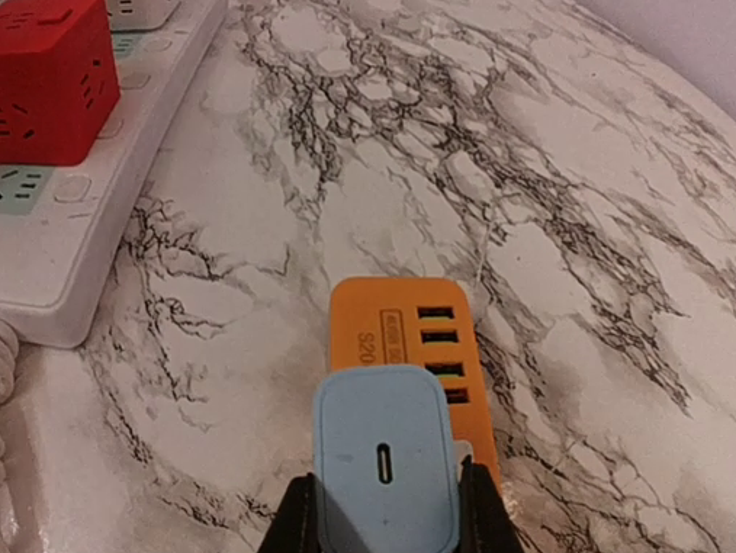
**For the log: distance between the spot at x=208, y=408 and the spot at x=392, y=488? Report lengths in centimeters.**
10.3 cm

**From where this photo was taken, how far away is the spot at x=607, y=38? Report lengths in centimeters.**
42.9 cm

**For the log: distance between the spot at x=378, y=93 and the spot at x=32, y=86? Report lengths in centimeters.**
20.5 cm

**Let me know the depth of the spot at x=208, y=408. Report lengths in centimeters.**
17.2 cm

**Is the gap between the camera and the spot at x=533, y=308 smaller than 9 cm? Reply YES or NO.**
NO

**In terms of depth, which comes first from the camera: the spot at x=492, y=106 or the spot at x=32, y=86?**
the spot at x=32, y=86

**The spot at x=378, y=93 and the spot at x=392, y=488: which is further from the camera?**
the spot at x=378, y=93

